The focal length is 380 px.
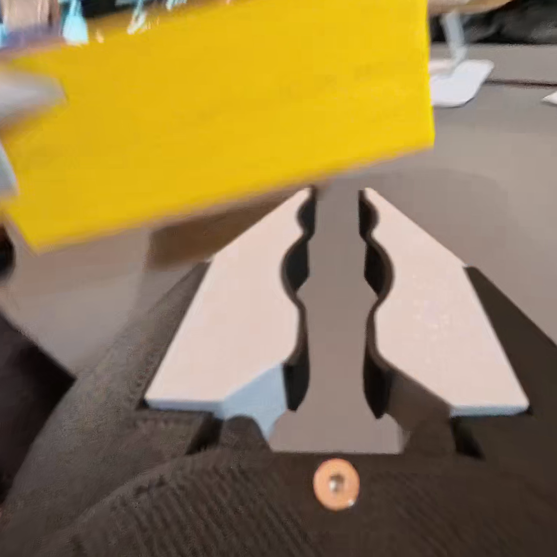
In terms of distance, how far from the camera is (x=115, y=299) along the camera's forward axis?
0.369 m

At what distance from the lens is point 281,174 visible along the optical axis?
9.24 inches

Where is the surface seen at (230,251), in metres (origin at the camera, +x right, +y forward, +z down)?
(-0.012, 0.101, -0.008)

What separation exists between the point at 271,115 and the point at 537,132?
0.346 meters

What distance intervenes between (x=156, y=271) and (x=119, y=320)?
0.056 meters

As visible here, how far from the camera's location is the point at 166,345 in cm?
8.0

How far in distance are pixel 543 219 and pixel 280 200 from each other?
10.12 inches

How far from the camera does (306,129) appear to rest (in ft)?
0.715

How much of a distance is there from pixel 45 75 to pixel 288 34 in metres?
0.128

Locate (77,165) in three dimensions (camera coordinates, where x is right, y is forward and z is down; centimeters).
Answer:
(-11.1, 22.7, -6.7)

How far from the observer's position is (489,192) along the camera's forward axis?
32.8cm

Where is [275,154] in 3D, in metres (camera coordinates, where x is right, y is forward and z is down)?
(-0.001, 0.227, -0.078)

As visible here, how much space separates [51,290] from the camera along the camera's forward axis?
1.325 ft

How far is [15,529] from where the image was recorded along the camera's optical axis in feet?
0.198

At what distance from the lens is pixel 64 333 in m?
0.357

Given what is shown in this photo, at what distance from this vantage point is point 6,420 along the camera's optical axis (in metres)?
0.383

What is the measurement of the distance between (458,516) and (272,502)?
2.3 cm

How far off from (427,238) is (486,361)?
40mm
